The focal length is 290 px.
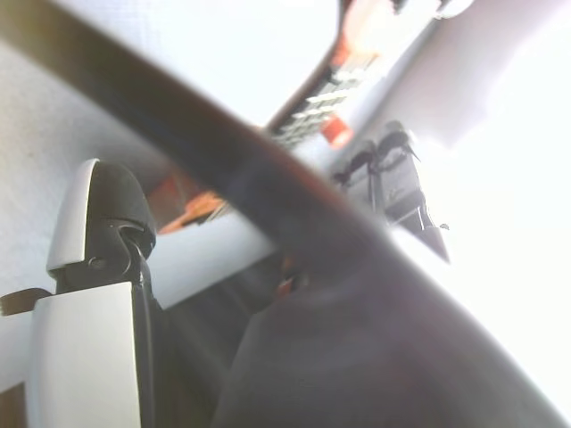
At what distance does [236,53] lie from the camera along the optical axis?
7.98 inches

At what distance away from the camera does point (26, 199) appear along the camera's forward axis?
19.9cm

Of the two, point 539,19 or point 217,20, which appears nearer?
point 217,20

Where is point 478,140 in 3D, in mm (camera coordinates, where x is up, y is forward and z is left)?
(95, 334, -204)

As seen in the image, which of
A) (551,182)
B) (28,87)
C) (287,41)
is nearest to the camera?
(28,87)

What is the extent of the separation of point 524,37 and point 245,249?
53.5cm

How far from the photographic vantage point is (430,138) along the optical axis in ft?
1.20

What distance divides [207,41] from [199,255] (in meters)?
0.35

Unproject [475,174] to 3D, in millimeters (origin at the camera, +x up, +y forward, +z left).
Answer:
(58, 351, -210)

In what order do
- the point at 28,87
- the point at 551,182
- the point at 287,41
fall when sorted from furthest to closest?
the point at 551,182 > the point at 287,41 > the point at 28,87

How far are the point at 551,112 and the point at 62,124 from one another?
0.41 m

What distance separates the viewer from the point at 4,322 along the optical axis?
0.28m

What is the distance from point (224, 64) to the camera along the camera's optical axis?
0.20 m

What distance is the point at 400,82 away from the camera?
1.186 feet

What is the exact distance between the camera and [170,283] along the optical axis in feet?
1.64

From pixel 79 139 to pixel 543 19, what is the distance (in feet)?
1.31

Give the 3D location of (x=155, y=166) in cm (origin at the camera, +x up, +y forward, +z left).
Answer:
(4.9, 25.3, 12.8)

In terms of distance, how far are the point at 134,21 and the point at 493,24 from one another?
32.1 cm

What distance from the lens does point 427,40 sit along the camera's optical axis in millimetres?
327

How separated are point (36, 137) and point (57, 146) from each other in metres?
0.01

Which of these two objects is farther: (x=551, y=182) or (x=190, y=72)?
(x=551, y=182)

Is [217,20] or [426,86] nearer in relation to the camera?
[217,20]

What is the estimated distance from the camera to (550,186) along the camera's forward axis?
1.024ft
